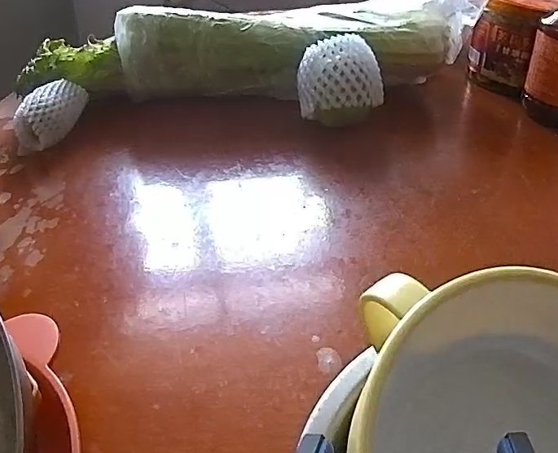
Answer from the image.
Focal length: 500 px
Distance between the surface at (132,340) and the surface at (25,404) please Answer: 8.6 centimeters
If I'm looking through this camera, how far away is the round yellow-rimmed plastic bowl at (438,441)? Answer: 12.3 centimeters
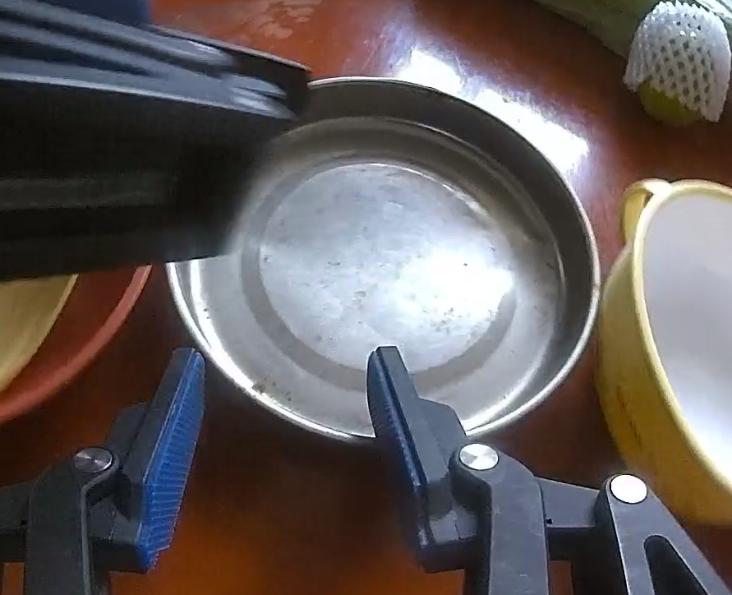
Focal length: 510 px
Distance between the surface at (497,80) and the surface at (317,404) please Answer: 19.3 centimeters
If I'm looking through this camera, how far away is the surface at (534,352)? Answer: 15.2 centimeters
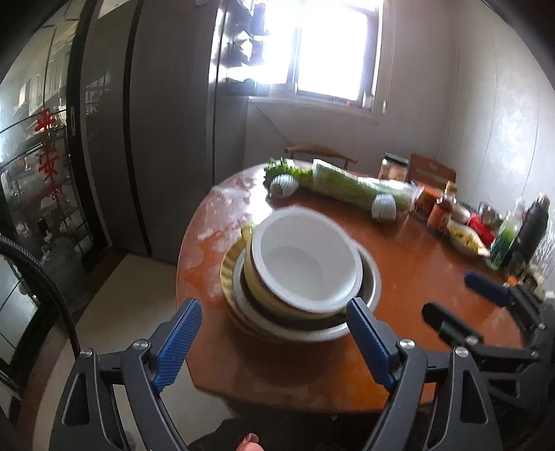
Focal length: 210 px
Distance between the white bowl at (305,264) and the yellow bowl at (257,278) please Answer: 8.3 centimeters
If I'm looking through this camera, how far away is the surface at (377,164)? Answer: 137.8 centimeters
